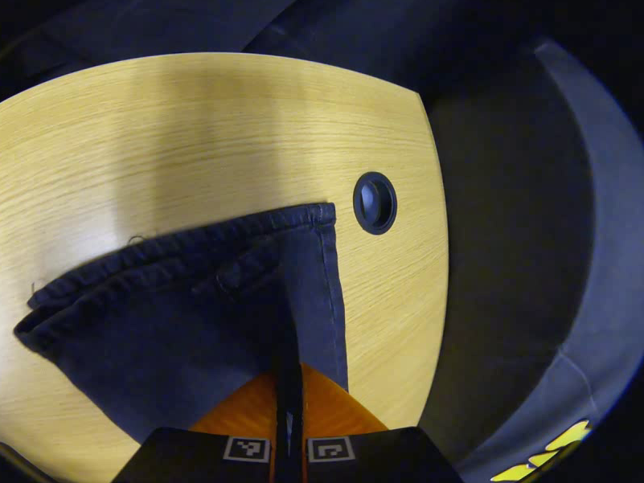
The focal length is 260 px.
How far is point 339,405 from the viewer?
9.1 centimetres

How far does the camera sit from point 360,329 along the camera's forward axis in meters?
0.241

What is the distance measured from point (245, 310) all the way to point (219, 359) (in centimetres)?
4.2

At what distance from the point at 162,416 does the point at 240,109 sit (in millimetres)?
247

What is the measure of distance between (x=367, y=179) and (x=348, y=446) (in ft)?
0.736

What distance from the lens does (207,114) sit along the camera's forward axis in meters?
0.139

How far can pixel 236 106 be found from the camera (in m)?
0.150

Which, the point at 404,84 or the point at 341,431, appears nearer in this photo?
the point at 341,431

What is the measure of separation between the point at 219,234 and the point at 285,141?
0.093 metres

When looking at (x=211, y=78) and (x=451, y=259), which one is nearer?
(x=211, y=78)

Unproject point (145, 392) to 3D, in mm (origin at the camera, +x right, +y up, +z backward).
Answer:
(-108, -105, -105)

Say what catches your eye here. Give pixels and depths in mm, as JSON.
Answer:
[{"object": "bench", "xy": [104, 147], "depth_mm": 101}, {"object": "round grommet", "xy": [375, 202], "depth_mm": 241}, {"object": "jeans", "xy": [185, 309], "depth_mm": 127}]

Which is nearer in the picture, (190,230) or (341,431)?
(341,431)

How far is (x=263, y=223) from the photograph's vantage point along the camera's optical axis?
0.159 meters

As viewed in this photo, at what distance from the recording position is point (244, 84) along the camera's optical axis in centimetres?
15.1

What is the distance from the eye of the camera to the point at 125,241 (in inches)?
4.47

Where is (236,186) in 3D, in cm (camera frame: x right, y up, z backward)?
(-5.4, 4.1, -15.6)

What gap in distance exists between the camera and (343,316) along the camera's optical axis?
214 mm
